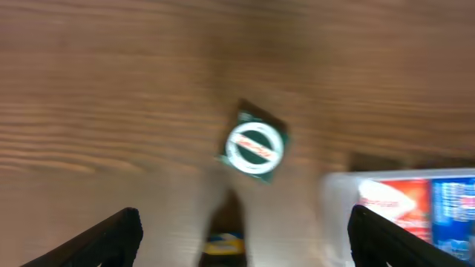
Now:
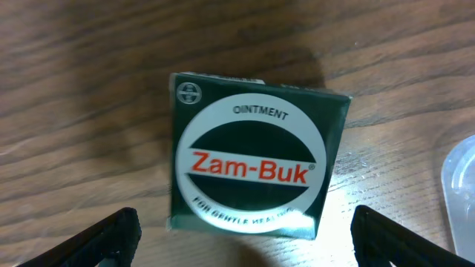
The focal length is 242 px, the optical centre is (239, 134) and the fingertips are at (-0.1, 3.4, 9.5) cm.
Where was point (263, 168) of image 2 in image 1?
[257, 148]
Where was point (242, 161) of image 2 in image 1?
[253, 143]
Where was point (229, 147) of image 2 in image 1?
[250, 137]
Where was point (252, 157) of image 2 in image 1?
[256, 143]
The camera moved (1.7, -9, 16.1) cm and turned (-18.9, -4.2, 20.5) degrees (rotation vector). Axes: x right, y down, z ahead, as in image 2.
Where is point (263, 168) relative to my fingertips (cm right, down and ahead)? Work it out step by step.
In image 1: (257, 148)
Lens distortion: small
With the camera's turn undone = (257, 148) rotated by (18.9, 4.2, -20.5) degrees = (265, 57)
Disparity in y = 57 - 168 = -111 px
Pixels from centre = 57 - 134 = -77 px
Depth = (focal length × move down - pixels from centre × move ahead) / disparity = (242 × (-9) - (-77) × 16.1) / (-111) = (-2178 - (-1239.7)) / (-111) = -938.3 / (-111) = 8.5 cm
Right of the camera = (x - centre x) × depth / focal length = (263 - 239) × 8.5 / 242 = 0.8 cm
Down from the camera = (y - centre y) × depth / focal length = (168 - 134) × 8.5 / 242 = 1.2 cm
Offset = (right, down, depth) - fingertips = (0.8, 1.2, 8.5) - (-0.1, 3.4, 9.5) = (0.9, -2.2, -1.0) cm
Is that point where the fingertips would close? no
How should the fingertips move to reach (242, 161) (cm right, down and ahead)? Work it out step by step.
In image 1: (253, 143)
Lens distortion: small
With the camera's turn undone = (253, 143) rotated by (18.9, 4.2, -20.5) degrees = (259, 53)
Disparity in y = 53 - 161 = -108 px
Pixels from centre = 53 - 134 = -81 px
Depth = (focal length × move down - pixels from centre × move ahead) / disparity = (242 × (-9) - (-81) × 16.1) / (-108) = (-2178 - (-1304.1)) / (-108) = -873.9 / (-108) = 8.1 cm
Right of the camera = (x - centre x) × depth / focal length = (242 - 239) × 8.1 / 242 = 0.1 cm
Down from the camera = (y - centre y) × depth / focal length = (161 - 134) × 8.1 / 242 = 0.9 cm
Offset = (right, down, depth) - fingertips = (0.1, 0.9, 8.1) - (-0.1, 3.4, 9.5) = (0.2, -2.5, -1.4) cm
Is that point where the fingertips would close? no
